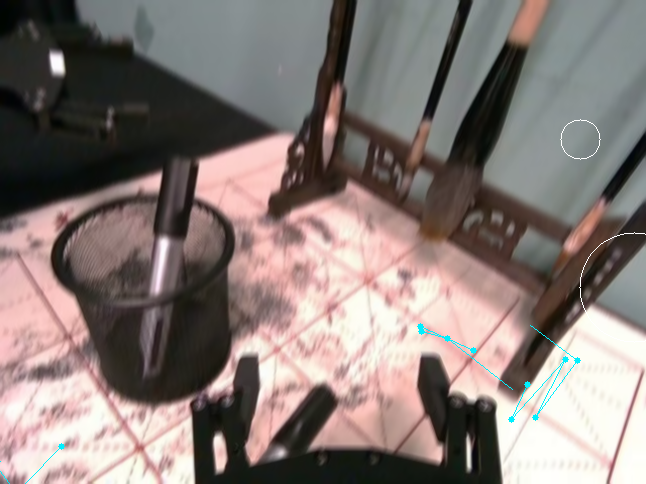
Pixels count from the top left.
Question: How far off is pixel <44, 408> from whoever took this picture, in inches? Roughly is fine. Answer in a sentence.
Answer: It's roughly 9 in from the lens.

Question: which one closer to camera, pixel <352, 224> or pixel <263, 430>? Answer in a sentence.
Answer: The closer one is pixel <263, 430>.

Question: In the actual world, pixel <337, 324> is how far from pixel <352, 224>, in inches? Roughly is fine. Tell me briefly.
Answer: Around 5 in.

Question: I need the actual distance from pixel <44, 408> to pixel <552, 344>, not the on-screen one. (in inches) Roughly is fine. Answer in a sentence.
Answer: That's roughly 12 in.

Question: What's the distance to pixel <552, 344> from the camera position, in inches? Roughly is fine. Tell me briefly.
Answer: Close to 10 in.

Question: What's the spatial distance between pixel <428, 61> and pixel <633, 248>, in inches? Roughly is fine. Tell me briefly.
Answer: About 10 in, straight-line.

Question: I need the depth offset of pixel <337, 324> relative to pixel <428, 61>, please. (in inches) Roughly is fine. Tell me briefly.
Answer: -3 in, approximately.

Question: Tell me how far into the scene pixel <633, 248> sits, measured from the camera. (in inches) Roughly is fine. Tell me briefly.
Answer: Depth: 9 in.

